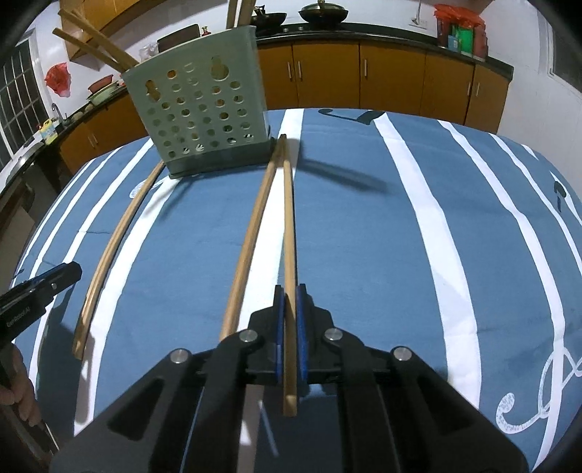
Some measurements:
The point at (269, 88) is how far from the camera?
111.0 cm
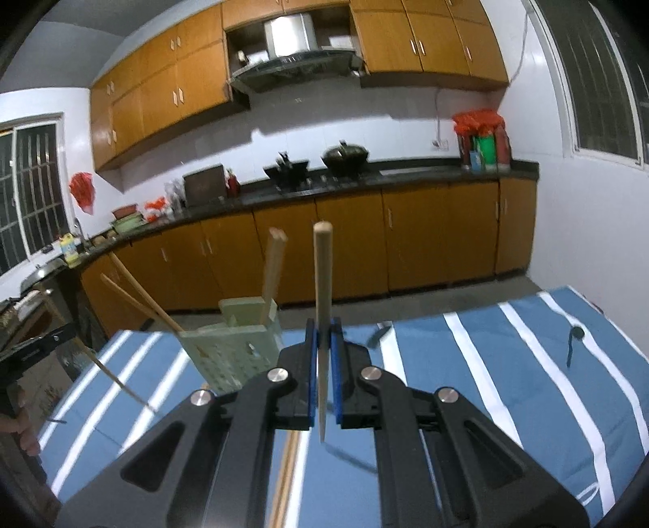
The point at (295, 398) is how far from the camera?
6.9 cm
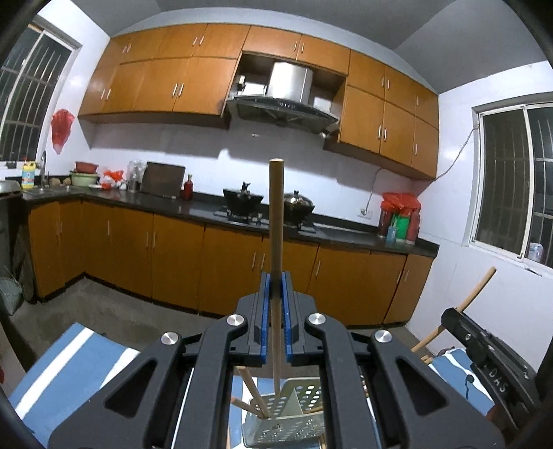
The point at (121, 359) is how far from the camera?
27.6 cm
